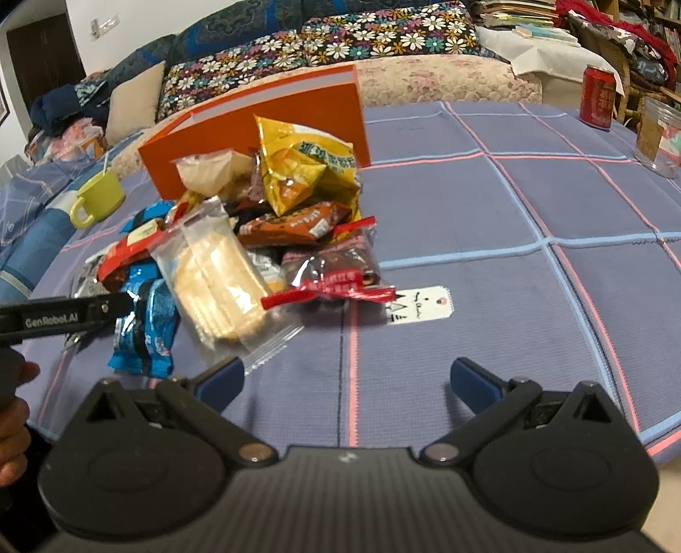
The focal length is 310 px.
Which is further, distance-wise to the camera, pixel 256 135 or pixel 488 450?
pixel 256 135

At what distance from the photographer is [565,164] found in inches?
11.77

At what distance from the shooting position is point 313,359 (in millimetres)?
189

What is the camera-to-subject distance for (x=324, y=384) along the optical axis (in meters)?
0.176

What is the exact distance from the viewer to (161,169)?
335 millimetres

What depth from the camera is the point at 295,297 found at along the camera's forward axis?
186mm

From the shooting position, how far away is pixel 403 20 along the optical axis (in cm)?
100.7

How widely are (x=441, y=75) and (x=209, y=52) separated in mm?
1174

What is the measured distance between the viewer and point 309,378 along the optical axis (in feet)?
0.589

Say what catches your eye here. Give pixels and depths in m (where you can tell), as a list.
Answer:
- yellow bag (302, 170): 0.229 m
- blue checked tablecloth (532, 298): 0.186 m
- dark red-sealed packet (336, 272): 0.189 m
- clear jar (656, 136)
- red can (598, 96)
- white tag (419, 304): 0.202 m

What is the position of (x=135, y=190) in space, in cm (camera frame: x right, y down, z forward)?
(-41.9, -17.9, 49.6)

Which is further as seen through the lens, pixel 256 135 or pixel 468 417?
pixel 256 135

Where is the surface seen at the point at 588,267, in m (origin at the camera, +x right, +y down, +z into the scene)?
(0.181, -0.011, 0.192)

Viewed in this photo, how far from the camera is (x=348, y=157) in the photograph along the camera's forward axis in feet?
0.854

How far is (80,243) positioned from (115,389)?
0.550 metres

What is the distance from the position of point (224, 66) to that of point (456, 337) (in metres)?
1.535

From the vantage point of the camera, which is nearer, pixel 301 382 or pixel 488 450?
pixel 488 450

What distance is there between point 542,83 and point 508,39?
0.846ft
